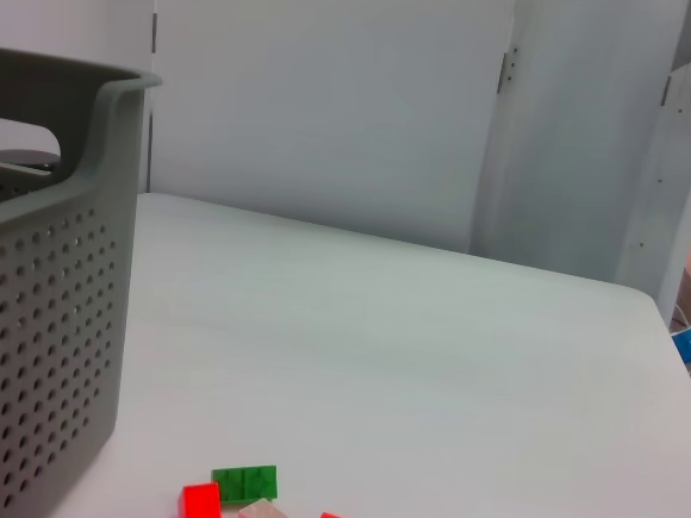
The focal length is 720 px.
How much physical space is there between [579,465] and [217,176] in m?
0.552

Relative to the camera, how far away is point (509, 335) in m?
0.598

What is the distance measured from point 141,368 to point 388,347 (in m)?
0.181

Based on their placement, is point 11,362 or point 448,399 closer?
point 11,362

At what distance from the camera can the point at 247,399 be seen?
0.445 meters

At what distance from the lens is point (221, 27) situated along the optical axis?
80.0cm

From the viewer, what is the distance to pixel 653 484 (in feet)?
1.398

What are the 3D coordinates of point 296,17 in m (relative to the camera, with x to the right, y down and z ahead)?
(-0.053, -0.262, 0.787)

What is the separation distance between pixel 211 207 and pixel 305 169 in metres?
0.116

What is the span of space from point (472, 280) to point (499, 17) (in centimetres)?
28.1

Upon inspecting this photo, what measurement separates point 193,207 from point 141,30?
0.200 m

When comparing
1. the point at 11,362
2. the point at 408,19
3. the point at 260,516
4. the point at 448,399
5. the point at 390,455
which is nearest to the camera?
the point at 11,362

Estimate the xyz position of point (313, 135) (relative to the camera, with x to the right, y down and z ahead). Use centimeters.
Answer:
(-3.6, -14.1, 82.2)

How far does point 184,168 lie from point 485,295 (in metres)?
0.392

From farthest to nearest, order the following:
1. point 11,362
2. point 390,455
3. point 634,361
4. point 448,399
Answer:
point 634,361 → point 448,399 → point 390,455 → point 11,362

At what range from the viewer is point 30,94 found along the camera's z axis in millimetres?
375

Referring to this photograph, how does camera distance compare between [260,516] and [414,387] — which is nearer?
[260,516]

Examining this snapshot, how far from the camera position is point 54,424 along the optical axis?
30.4 cm

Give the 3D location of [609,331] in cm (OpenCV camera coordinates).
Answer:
(22.9, 6.3, 63.7)

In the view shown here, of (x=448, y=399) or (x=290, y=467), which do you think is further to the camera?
(x=448, y=399)

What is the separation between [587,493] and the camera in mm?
407

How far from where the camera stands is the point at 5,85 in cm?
37.7

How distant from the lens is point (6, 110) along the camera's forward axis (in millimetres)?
381
